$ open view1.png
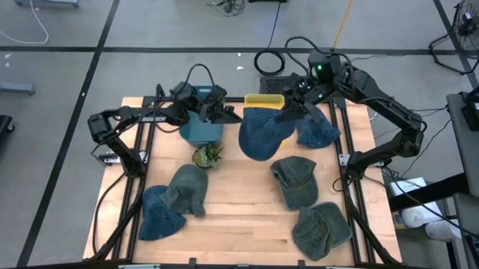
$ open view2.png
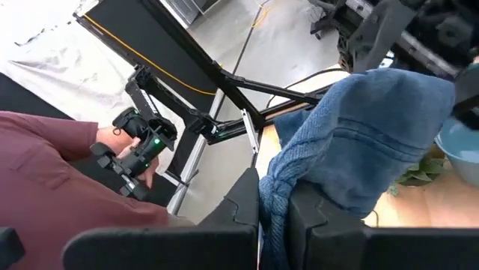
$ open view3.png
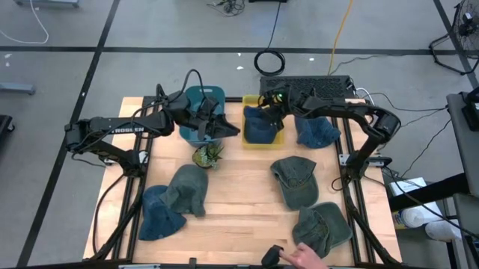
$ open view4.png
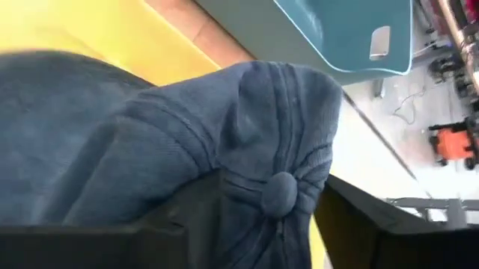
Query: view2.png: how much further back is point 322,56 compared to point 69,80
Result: It's 0.35 m deeper.
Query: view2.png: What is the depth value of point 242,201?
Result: I'd say 0.07 m.
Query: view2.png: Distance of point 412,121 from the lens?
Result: The camera is 0.10 m from point 412,121.
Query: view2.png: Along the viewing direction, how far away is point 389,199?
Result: Somewhere near 0.47 m.
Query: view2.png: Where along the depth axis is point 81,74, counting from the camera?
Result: It's roughly 2.18 m from the lens.
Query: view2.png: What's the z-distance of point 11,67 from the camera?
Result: About 1.82 m.
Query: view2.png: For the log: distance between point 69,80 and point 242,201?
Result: They're about 2.58 m apart.
